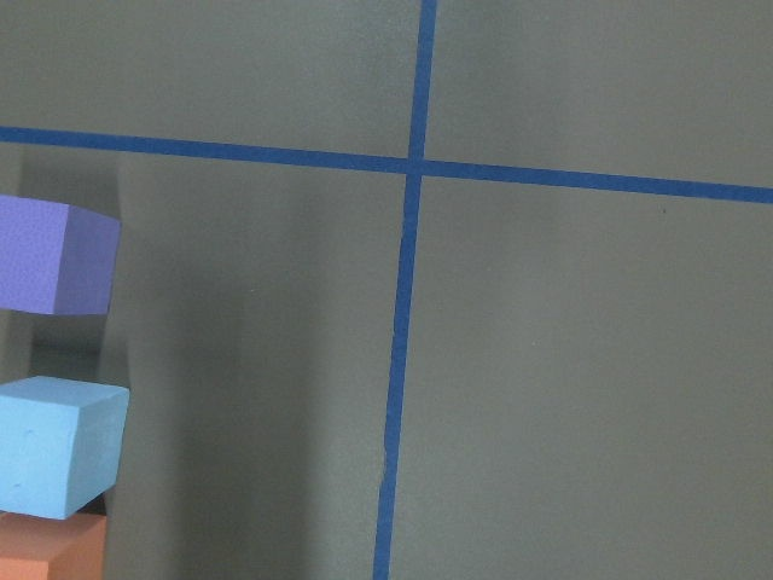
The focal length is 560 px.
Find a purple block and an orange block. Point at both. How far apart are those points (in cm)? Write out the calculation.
Purple block: pixel (57, 247), depth ≈ 29.7 cm
Orange block: pixel (41, 549), depth ≈ 30.5 cm
Gap across the image ≈ 16.6 cm
Depth gap = 30.5 − 29.7 = 0.8 cm
Straight-line distance = √(gap across the image² + depth gap²) = √(16.6² + 0.8²) = 16.6 cm
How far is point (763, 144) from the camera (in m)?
0.359
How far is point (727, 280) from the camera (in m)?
0.357
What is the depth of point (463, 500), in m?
0.355
